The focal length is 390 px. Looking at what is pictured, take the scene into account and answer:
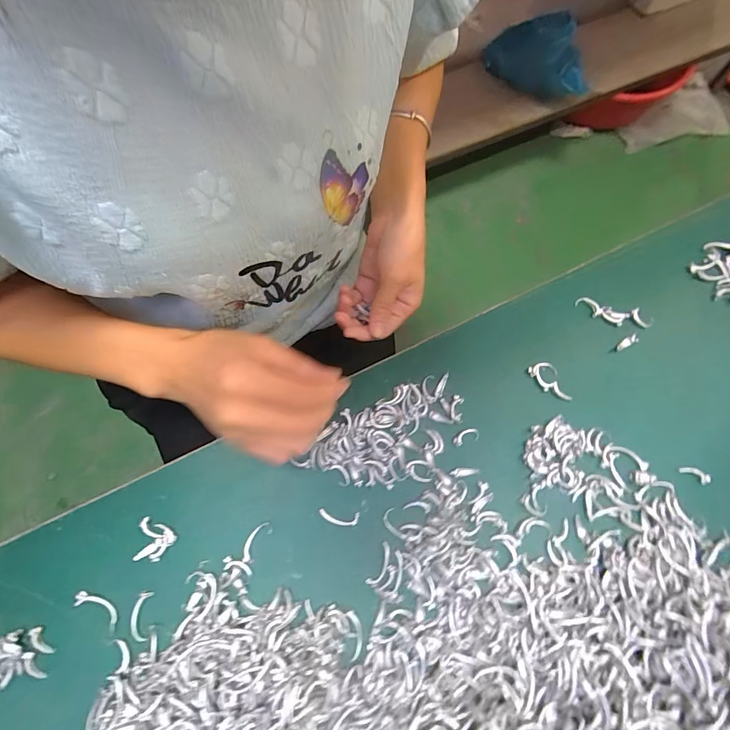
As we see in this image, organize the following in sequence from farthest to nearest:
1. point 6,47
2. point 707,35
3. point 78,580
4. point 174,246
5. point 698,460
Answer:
point 707,35 > point 698,460 > point 78,580 > point 174,246 > point 6,47

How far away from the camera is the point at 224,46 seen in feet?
0.56

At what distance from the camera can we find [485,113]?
109.1 centimetres

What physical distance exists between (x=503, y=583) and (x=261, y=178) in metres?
0.31

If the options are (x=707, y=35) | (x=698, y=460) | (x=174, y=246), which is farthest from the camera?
(x=707, y=35)

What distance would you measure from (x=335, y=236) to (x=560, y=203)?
3.984ft

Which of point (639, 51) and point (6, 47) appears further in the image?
point (639, 51)

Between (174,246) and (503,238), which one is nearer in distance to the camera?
(174,246)

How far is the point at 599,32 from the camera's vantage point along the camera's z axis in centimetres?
119.9

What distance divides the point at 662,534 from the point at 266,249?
0.35m

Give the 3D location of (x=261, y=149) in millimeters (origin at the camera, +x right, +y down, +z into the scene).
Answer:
(-54, -113, 204)

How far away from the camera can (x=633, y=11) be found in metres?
1.15

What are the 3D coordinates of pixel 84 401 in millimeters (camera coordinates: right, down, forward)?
(-775, 99, 1079)

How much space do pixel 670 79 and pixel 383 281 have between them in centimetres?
150.2

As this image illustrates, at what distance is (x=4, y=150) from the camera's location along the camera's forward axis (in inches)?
6.36

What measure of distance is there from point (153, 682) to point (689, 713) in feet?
1.09

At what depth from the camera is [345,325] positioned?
0.34 m

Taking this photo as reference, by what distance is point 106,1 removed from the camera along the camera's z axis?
0.14 meters

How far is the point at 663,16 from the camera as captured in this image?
1130 mm

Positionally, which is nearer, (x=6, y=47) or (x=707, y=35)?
(x=6, y=47)

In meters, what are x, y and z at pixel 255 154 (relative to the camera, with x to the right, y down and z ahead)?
(-0.057, -0.111, 0.205)

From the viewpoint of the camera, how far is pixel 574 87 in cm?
94.7

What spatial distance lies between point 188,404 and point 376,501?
0.15 m
